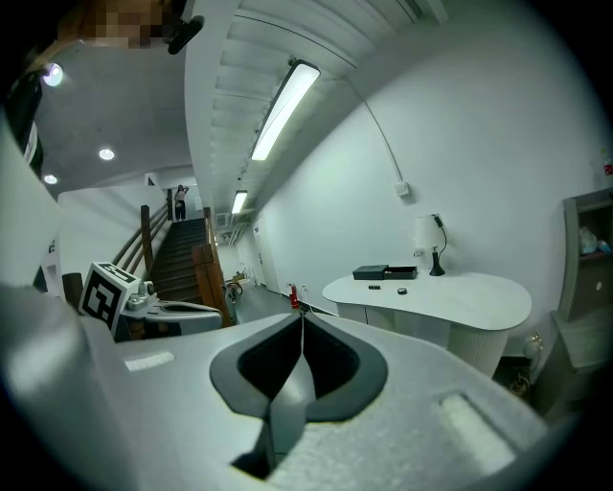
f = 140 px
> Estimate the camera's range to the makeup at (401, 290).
25.5 inches
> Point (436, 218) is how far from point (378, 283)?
20.4 inches
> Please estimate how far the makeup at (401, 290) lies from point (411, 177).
28.4 inches
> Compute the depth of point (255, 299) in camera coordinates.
138.3 inches
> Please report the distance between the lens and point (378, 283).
34.0 inches
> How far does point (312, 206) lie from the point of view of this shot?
68.6 inches
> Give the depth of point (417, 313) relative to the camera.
17.6 inches
